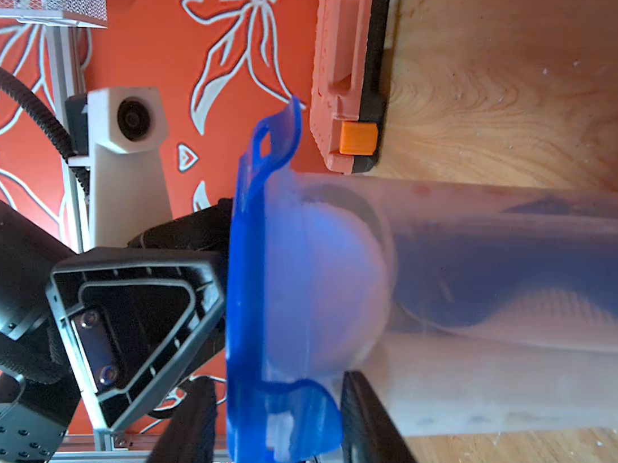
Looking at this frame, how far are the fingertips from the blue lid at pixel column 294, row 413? 6 mm
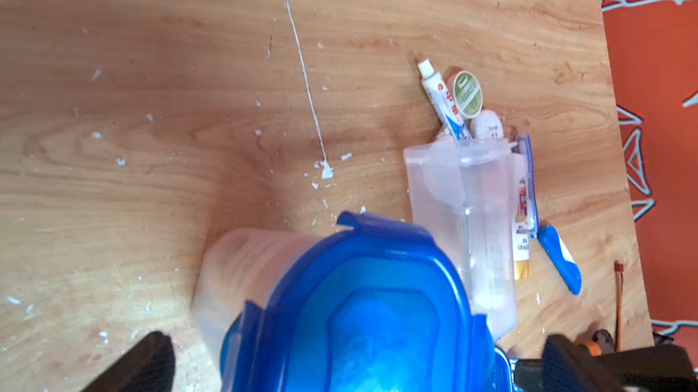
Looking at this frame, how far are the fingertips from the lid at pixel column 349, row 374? 18 mm
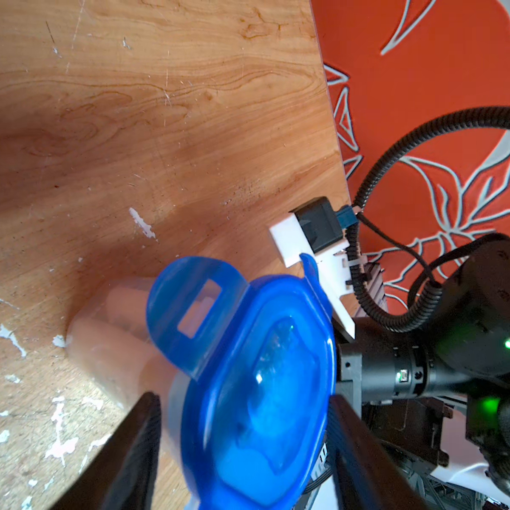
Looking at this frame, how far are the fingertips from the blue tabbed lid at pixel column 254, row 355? 18 mm
